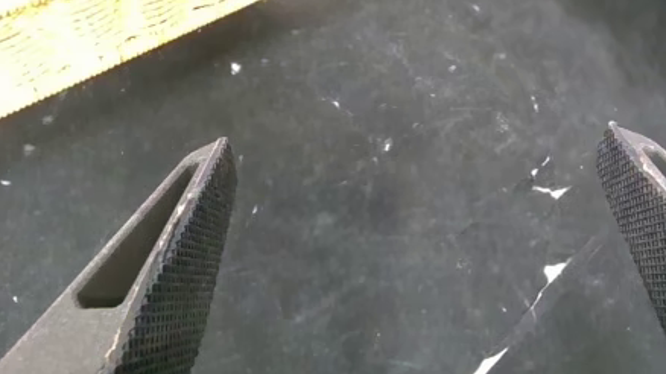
Input: How far does the camera sit from the spot at pixel (399,368)? Tell me briefly.
Output: It's roughly 22.5 cm from the lens.
Input: Quick one: depth of the spot at pixel (8,84)? Tell me briefly.
Output: It's 22.3 cm away.
Input: Depth of the spot at pixel (532,28) from the viewer? Tell me briefly.
Output: About 30.5 cm from the camera.
